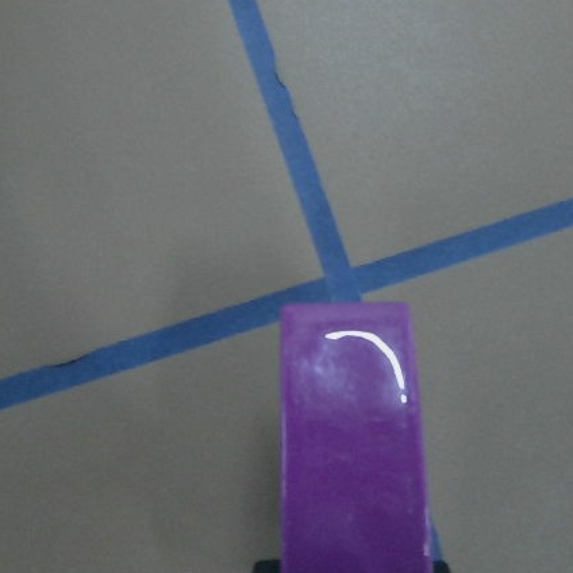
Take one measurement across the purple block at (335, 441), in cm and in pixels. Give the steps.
True size ≈ 3.2 cm
Endpoints: (283, 441), (422, 441)
Apparent size = 422 − 283 = 139 px
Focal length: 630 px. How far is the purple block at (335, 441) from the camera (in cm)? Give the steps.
Depth = focal length × true size / apparent size = 630 × 3.2 / 139 = 14.5 cm
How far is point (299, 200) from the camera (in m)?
0.225
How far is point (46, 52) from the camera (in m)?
0.234
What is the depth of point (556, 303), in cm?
22.0
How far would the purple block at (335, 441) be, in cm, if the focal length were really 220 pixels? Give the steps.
Depth = focal length × true size / apparent size = 220 × 3.2 / 139 = 5.1 cm
